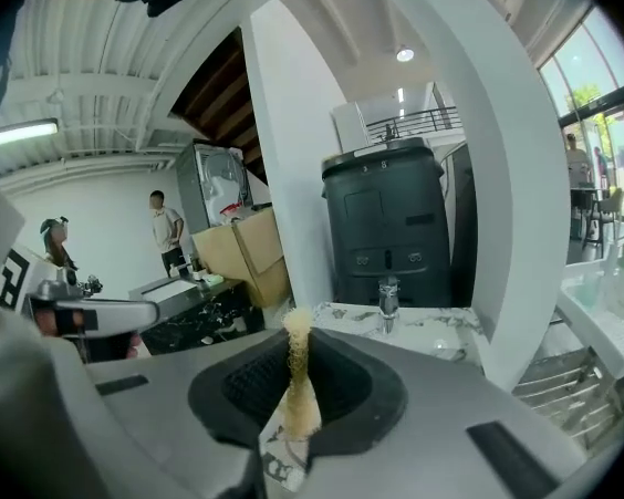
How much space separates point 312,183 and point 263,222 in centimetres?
44.6

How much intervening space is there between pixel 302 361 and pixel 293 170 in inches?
35.38

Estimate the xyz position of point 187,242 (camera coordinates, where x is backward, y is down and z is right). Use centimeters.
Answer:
(-204.5, -8.9, -178.4)

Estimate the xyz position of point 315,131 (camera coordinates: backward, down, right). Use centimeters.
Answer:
(-113.3, -91.6, 4.1)

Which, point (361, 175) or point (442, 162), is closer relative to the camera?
point (361, 175)

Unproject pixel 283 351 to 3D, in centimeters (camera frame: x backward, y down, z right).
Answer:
(-9.0, 6.1, -1.6)

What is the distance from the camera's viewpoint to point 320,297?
101.4 cm

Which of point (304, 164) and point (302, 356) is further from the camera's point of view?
point (304, 164)

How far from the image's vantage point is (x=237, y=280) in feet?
2.564

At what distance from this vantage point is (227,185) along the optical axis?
1385 millimetres

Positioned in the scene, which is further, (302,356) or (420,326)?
(420,326)

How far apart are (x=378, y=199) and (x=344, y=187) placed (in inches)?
6.25

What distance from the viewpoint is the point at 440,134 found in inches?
133.71

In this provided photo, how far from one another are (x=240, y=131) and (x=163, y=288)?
198.6cm

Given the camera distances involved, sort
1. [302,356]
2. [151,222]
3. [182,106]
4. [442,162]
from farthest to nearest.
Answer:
[151,222]
[182,106]
[442,162]
[302,356]

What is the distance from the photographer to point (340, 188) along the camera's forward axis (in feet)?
2.381

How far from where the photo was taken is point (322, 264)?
3.486ft

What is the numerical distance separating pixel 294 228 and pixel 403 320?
61.2 centimetres

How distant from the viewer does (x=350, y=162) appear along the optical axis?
2.082ft

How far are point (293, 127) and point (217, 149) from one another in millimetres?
911

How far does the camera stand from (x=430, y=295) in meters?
0.663

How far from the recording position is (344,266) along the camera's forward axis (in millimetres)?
834

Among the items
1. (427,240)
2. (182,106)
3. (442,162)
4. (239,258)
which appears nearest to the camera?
(427,240)
